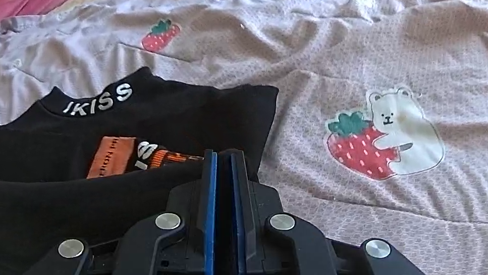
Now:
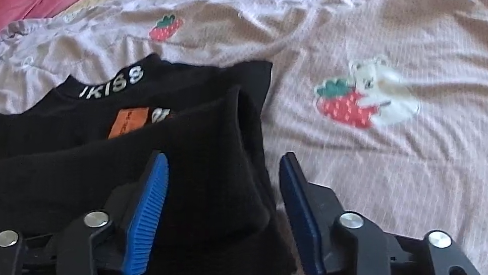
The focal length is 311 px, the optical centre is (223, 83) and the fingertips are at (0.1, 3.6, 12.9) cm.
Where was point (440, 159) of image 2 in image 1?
[463, 219]
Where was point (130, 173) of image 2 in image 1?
[110, 227]
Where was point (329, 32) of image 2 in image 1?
[345, 52]
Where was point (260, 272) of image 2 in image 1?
out of view
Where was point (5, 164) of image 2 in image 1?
out of view
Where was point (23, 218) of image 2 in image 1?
out of view
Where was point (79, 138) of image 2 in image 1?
[62, 164]
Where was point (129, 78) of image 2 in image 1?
[117, 96]
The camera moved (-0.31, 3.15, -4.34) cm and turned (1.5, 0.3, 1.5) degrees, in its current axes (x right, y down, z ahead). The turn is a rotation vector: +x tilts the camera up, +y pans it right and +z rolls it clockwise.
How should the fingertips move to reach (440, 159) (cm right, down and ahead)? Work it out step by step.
Same point in image 1: (463, 219)
Lens distortion: too large to triangulate
Depth by eye ≈ 18.4 cm
Right of the camera ≈ 16.1 cm
Down from the camera ≈ 5.7 cm
From the fingertips = (right, down, depth) − fingertips = (16.1, 5.7, 18.4) − (0.1, 3.6, 12.9) = (16.0, 2.1, 5.5) cm
Is that point where the fingertips would close? no
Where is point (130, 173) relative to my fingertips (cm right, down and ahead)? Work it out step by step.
Same point in image 1: (110, 227)
Lens distortion: too large to triangulate
Depth by eye ≈ 19.3 cm
Right of the camera ≈ -6.1 cm
Down from the camera ≈ 5.9 cm
From the fingertips = (right, down, depth) − fingertips = (-6.1, 5.9, 19.3) − (0.1, 3.6, 12.9) = (-6.2, 2.3, 6.4) cm
Is that point where the fingertips would close? no
